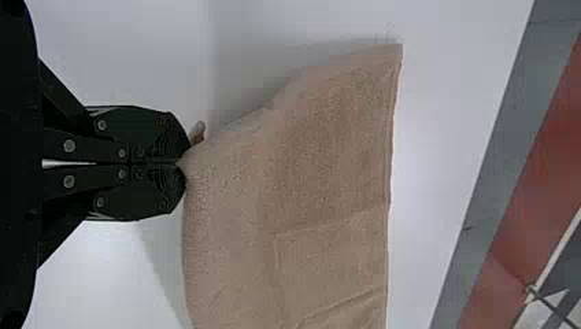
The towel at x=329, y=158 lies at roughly 323 millimeters from the camera.
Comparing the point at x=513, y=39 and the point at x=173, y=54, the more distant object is the point at x=513, y=39.
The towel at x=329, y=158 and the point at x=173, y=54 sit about 181 millimeters from each other.
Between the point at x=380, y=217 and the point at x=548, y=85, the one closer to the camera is the point at x=380, y=217.
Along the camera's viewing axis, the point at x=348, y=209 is 368 millimeters out.
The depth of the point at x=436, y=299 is 579 millimeters.
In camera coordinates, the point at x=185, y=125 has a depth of 273 millimeters.
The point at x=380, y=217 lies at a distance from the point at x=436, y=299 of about 315 millimeters.
